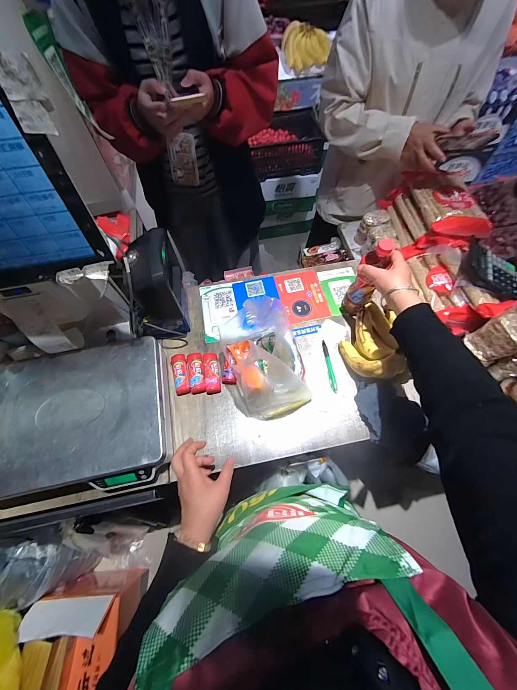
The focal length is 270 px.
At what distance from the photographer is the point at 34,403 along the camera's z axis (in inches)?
21.05

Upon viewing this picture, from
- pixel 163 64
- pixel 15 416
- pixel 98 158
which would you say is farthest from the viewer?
pixel 163 64

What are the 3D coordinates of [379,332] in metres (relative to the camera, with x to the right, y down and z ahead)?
(0.284, -0.028, 0.629)

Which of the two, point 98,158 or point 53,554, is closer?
point 98,158

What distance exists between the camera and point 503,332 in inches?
22.31

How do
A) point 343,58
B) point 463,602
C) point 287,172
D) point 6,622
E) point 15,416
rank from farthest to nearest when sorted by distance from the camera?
point 287,172
point 6,622
point 343,58
point 15,416
point 463,602

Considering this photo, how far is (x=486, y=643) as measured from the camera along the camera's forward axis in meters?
0.154

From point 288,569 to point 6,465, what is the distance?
553mm

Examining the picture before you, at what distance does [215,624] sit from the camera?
0.666ft

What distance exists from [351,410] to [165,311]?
484mm

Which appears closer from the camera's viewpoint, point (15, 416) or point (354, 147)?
point (15, 416)

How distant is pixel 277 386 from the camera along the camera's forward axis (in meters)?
0.465

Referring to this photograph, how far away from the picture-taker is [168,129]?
59.2 centimetres

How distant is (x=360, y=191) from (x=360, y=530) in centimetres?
99.3

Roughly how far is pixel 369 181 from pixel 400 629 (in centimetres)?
105.8

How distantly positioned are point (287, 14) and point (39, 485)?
243.4 cm

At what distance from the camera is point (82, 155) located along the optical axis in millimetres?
397

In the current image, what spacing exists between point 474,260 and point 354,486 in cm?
112.2

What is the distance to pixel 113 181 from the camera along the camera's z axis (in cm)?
45.6

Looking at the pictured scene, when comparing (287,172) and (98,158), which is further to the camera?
(287,172)

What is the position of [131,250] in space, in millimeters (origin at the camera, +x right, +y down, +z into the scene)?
(-253, -189, 534)

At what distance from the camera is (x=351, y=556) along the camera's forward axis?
216mm

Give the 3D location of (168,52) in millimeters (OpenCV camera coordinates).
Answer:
(-207, -669, 612)
